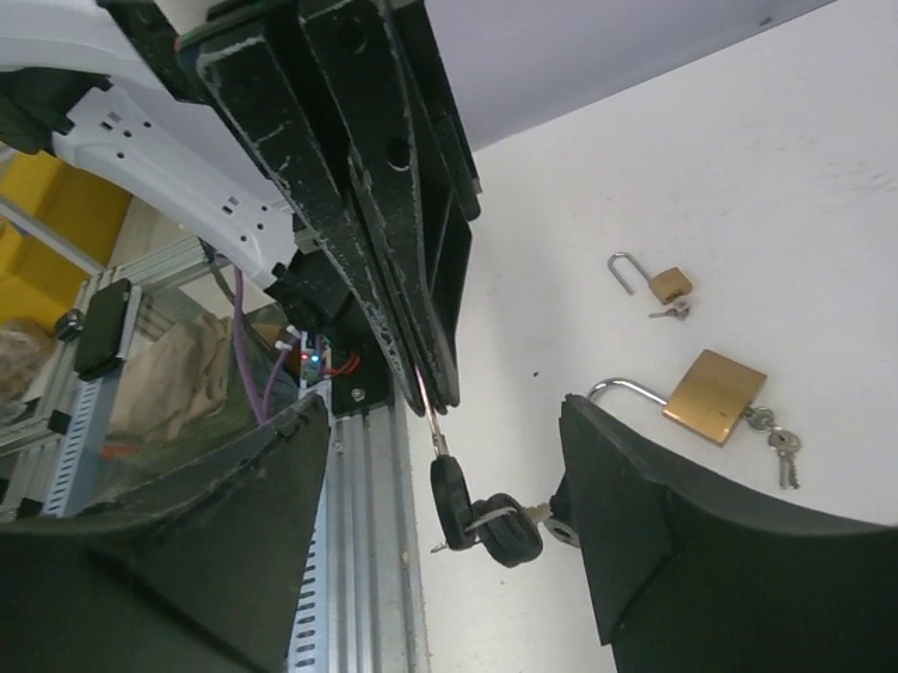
Which side border of the image, left or right, has less space between it and the padlock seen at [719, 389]?
[A] right
[B] left
Answer: A
If the hand sits mid-frame, which side of it, left or right, has more room to spare because of the key seen at [783, 442]?
[A] left
[B] right
Answer: A
